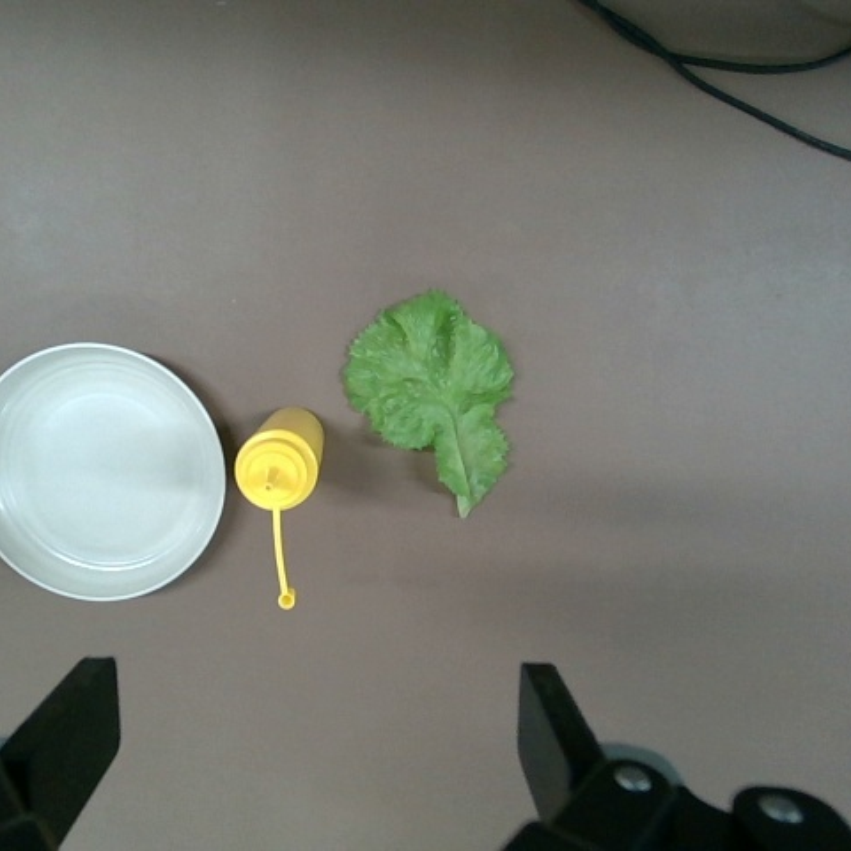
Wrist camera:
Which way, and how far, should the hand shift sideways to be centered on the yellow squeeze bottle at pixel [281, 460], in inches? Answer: 1.4 in left.
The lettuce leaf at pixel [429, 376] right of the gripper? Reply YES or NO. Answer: YES
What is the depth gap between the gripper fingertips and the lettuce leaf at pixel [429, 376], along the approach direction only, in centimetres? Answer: Around 35.7 cm forward.
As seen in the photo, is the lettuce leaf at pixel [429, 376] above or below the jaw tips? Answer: The lettuce leaf at pixel [429, 376] appears above the jaw tips in the photo.
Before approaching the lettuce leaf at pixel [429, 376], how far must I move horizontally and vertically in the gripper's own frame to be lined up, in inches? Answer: It's 2.3 in right and 2.3 in up.
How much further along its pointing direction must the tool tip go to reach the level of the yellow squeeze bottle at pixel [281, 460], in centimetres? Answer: Approx. 22.2 cm.
